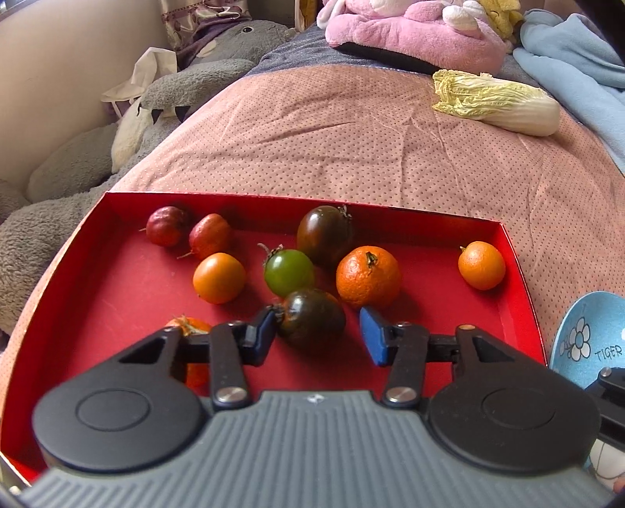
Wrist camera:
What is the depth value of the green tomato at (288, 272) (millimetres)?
around 168 millimeters
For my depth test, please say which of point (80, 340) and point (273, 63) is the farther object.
point (273, 63)
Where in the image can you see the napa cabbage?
(496, 104)
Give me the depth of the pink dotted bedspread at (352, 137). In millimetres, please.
around 301 millimeters
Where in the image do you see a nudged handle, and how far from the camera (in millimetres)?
I don't see a nudged handle.
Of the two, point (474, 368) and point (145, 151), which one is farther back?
point (145, 151)
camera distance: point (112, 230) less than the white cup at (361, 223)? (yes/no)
This image doesn't seem to have a white cup in it.
